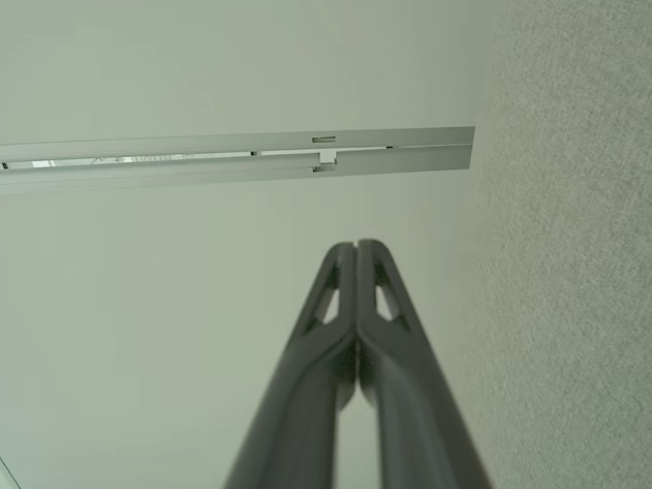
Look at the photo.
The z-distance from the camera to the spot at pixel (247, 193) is 82.4 cm.
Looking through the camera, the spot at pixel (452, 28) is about 68.3 cm away.
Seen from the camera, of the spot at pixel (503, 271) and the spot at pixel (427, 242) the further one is the spot at pixel (427, 242).
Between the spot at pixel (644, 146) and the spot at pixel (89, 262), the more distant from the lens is the spot at pixel (89, 262).
